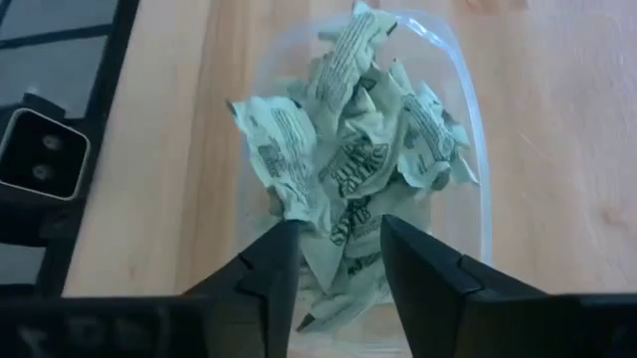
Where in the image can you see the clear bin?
(476, 149)

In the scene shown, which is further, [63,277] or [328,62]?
[63,277]

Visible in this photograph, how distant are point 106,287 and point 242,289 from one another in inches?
6.43

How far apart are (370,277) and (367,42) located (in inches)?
3.67

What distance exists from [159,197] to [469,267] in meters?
0.18

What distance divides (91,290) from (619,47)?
1.049 feet

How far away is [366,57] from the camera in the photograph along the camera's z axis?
132 millimetres

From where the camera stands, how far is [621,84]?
0.17 metres

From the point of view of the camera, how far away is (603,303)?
0.120ft

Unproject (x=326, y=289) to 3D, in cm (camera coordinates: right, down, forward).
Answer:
(0.3, 3.8, 11.0)

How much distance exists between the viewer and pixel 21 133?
0.17 m

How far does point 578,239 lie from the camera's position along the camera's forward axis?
0.482ft

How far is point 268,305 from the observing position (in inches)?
2.42

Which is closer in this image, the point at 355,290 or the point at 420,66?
the point at 355,290

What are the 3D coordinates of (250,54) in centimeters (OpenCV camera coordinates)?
(-4.5, -8.3, 21.9)

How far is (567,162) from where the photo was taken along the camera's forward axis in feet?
0.52

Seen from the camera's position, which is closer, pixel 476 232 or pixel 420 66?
pixel 476 232

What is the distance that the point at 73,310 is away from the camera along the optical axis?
0.112 feet
